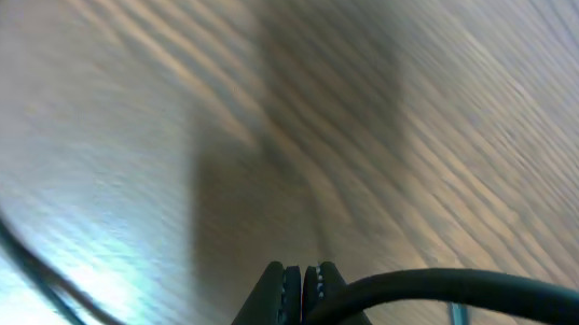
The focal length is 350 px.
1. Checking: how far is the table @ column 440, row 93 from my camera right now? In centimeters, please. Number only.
20.0
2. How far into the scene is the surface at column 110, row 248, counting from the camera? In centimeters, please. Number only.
15.0
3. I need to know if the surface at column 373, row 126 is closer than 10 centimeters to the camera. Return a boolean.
False
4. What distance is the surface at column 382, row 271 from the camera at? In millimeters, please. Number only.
184
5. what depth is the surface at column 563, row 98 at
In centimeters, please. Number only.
22.8
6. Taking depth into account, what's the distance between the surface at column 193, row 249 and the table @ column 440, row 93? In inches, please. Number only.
6.2
